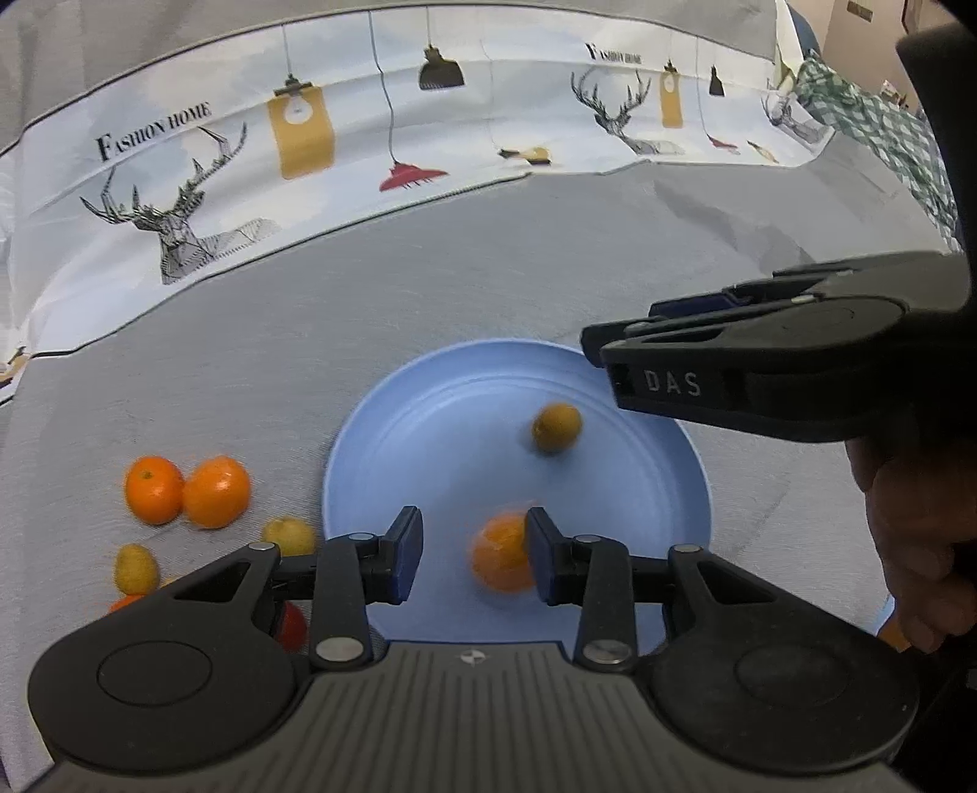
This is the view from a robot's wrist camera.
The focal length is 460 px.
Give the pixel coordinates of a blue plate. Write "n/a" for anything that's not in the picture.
x=440, y=440
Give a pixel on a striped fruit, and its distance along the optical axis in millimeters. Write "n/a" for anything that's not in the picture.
n/a
